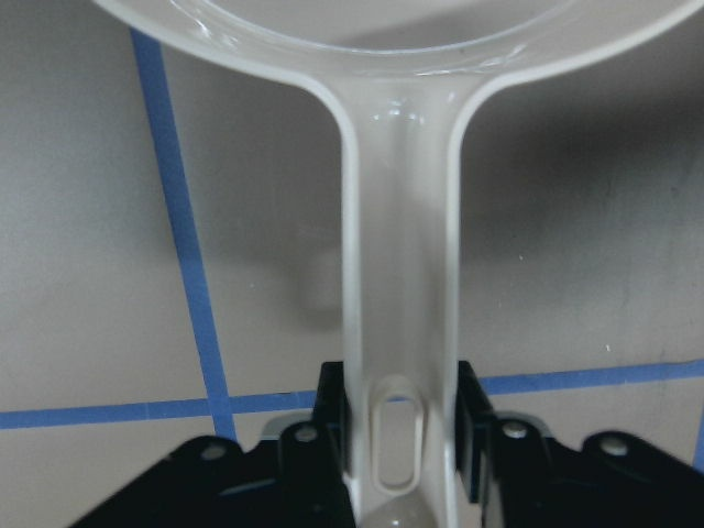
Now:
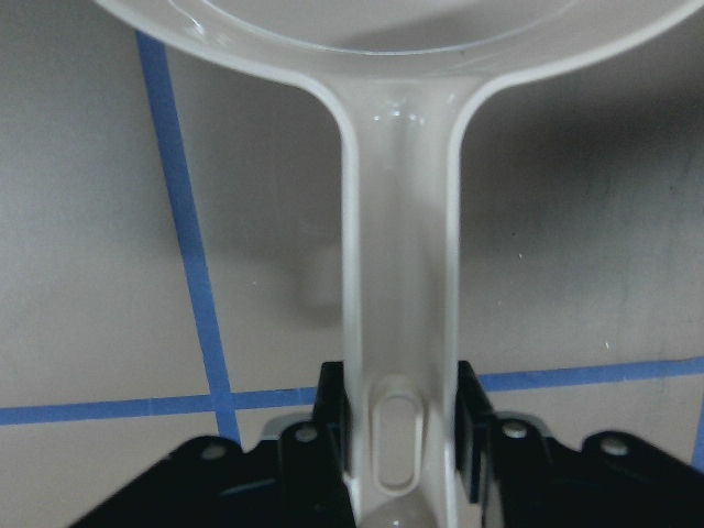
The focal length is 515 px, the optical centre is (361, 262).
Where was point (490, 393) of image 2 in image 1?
[490, 395]
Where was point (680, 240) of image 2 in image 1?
[681, 242]
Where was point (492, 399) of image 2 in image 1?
[492, 400]
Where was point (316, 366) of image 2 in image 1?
[315, 368]
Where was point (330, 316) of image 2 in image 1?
[329, 318]
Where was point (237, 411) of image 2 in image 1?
[234, 416]
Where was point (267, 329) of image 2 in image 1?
[265, 332]
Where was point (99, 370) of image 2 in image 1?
[95, 373]
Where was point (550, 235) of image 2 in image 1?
[550, 237]
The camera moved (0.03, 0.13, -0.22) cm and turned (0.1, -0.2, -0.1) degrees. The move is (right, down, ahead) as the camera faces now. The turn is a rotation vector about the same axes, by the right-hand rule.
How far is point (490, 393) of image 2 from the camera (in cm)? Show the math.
Same point in image 1: (490, 395)
Lens distortion: small
Without the rotation = (490, 395) rotated by (-0.1, 0.2, 0.1) degrees = (492, 396)
Disparity in y = 396 - 393 = 3 px, too small to triangulate
Depth ≈ 24.5 cm
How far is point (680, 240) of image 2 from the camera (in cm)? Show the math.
Same point in image 1: (681, 242)
Lens distortion: small
Without the rotation = (681, 242) rotated by (-0.1, 0.2, 0.1) degrees = (684, 243)
Disparity in x = 684 - 680 = 4 px, too small to triangulate
Depth ≈ 22.1 cm
